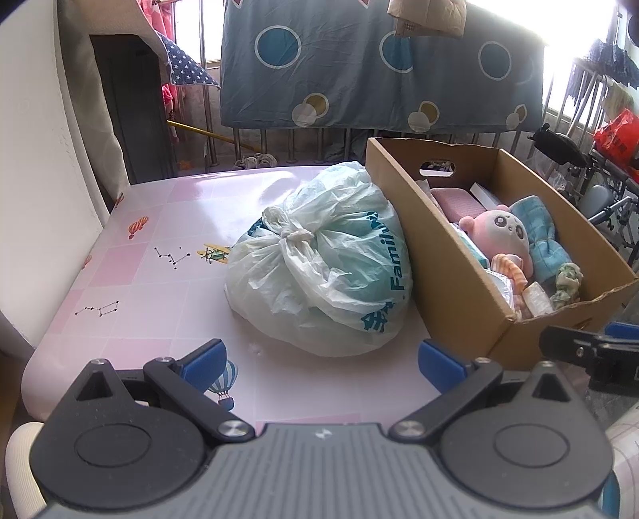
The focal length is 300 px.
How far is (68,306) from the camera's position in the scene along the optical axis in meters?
0.338

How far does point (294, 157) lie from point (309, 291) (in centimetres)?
145.6

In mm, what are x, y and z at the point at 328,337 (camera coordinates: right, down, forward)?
(8, 63, 278)

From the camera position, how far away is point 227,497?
0.129 ft

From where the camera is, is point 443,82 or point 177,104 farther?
point 177,104

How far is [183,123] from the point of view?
1.399m

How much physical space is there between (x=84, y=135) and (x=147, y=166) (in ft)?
1.255

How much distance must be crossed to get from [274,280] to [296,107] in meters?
1.289

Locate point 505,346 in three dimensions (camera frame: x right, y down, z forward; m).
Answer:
(0.146, 0.060, 0.198)

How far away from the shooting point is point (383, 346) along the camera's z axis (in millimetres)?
316

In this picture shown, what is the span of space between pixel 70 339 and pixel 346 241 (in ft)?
1.303

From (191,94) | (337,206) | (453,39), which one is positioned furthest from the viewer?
(191,94)

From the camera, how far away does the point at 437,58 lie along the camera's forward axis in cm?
107.6

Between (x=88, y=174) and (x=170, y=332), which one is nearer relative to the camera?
(x=170, y=332)

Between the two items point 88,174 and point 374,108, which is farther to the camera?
point 374,108

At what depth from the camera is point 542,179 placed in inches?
15.04

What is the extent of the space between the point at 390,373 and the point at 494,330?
0.128m

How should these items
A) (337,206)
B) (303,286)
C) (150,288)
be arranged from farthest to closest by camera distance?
(150,288) > (337,206) > (303,286)

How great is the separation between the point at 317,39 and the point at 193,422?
1472mm

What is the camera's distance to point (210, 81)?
30.77 inches

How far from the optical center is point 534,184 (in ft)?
1.301

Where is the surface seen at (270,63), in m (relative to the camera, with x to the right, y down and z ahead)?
(-0.236, -0.973, 1.125)

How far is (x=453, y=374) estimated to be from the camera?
10.0cm
